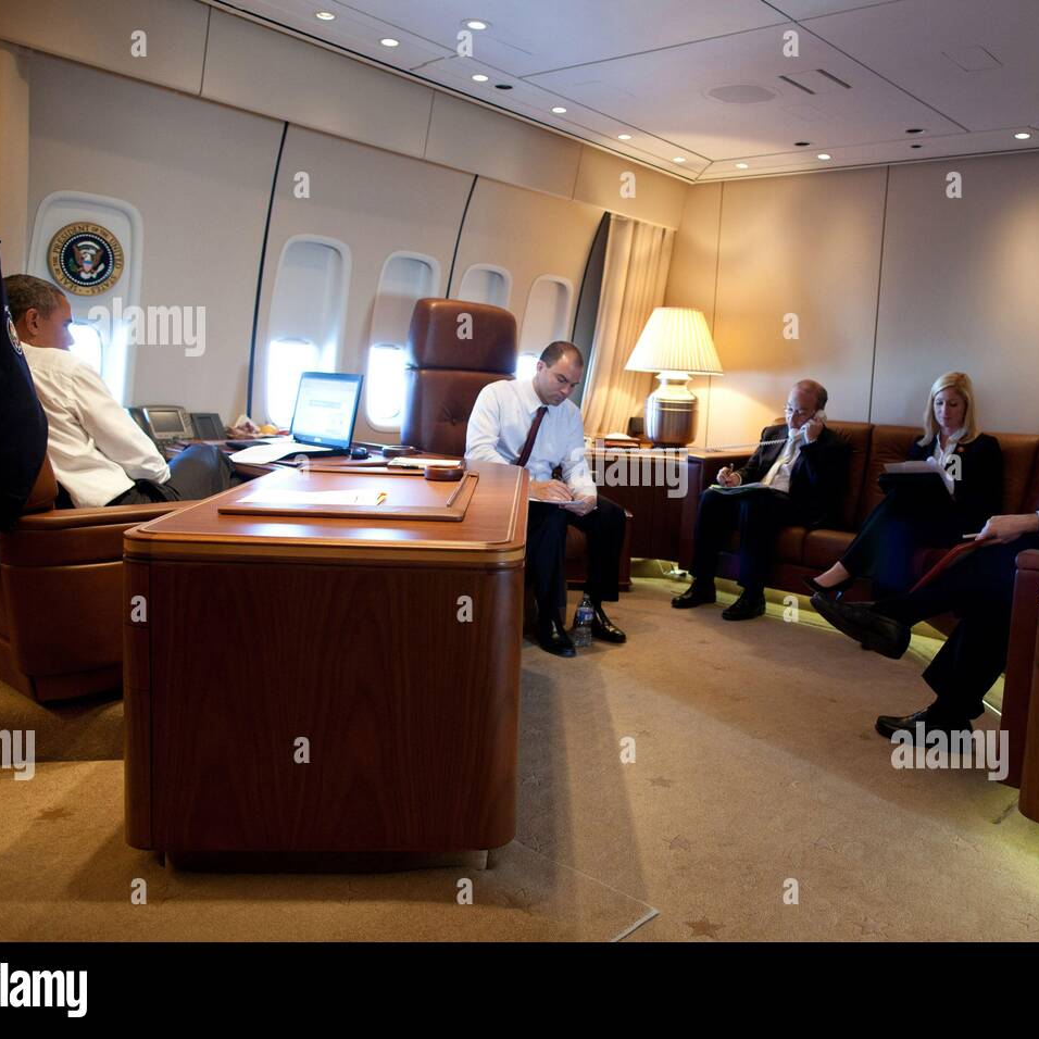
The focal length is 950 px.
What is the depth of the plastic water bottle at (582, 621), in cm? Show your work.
Endpoints: (583, 594), (581, 647)
Actual size: about 24.4 cm
Size in the image = sqrt((583 - 581)^2 + (647 - 594)^2) = 53 px
Distance = focal length * actual size / size in the image = 950 * 24.4 / 53 = 437.4 cm
